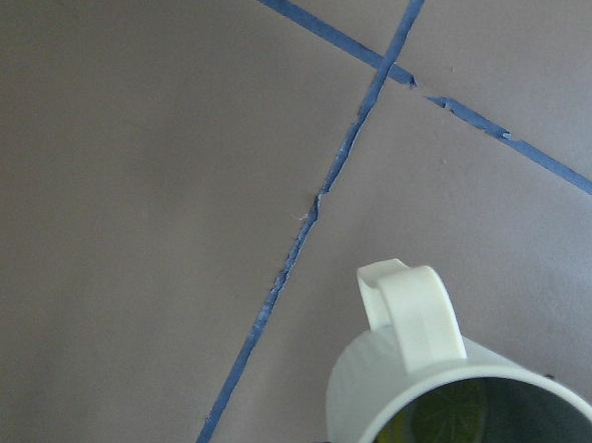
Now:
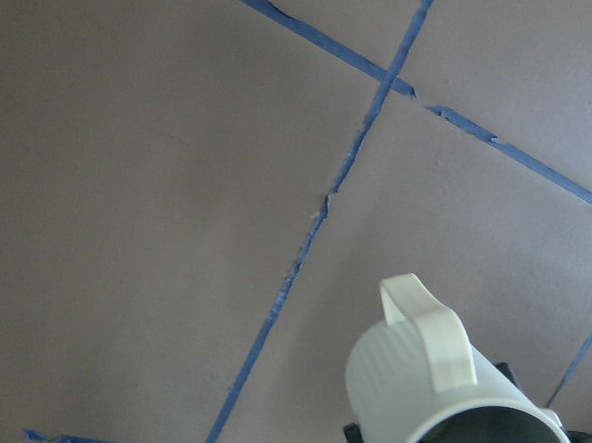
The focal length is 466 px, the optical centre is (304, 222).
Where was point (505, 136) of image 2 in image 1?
[518, 132]
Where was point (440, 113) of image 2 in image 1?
[444, 105]
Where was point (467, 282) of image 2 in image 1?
[479, 298]
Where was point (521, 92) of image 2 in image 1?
[534, 83]
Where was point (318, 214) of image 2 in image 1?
[306, 216]
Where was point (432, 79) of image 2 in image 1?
[433, 66]
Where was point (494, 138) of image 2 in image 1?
[506, 134]
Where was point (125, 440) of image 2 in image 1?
out of view
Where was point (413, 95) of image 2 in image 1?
[413, 84]
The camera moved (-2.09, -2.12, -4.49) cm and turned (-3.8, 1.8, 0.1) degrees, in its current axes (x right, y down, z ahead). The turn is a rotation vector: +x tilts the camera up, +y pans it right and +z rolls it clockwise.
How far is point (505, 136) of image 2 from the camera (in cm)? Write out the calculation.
Match in image 1: (518, 132)
Lens distortion: small
Without the rotation = (518, 132) rotated by (3.8, -1.8, -0.1) degrees = (503, 101)
Parallax in y = 101 - 136 = -35 px
Pixels from centre = 101 - 222 = -121 px
Depth = (focal length · move down - pixels from centre · move ahead) / parallax = (466 · (-2.12) - (-121) · (-4.49)) / (-35) = (-987.92 - 543.29) / (-35) = -1531.21 / (-35) = 43.7 cm
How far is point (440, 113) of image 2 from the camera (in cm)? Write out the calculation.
Match in image 1: (444, 105)
Lens distortion: small
Without the rotation = (444, 105) rotated by (3.8, -1.8, -0.1) degrees = (430, 73)
Parallax in y = 73 - 113 = -40 px
Pixels from centre = 73 - 222 = -149 px
Depth = (focal length · move down - pixels from centre · move ahead) / parallax = (466 · (-2.12) - (-149) · (-4.49)) / (-40) = (-987.92 - 669.01) / (-40) = -1656.93 / (-40) = 41.4 cm
